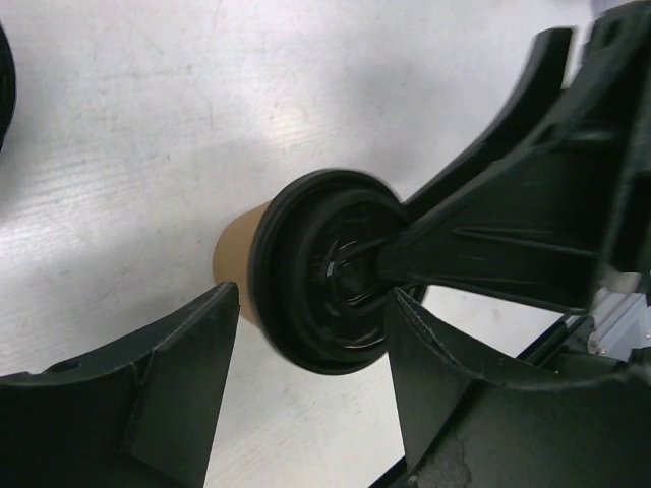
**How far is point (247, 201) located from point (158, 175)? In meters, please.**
about 0.05 meters

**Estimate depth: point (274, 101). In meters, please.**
about 0.26 meters

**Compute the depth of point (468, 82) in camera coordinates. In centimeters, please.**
about 37 centimeters

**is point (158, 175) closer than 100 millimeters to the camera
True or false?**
false

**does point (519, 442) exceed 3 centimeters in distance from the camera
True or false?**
true

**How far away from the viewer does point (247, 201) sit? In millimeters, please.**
about 248 millimeters

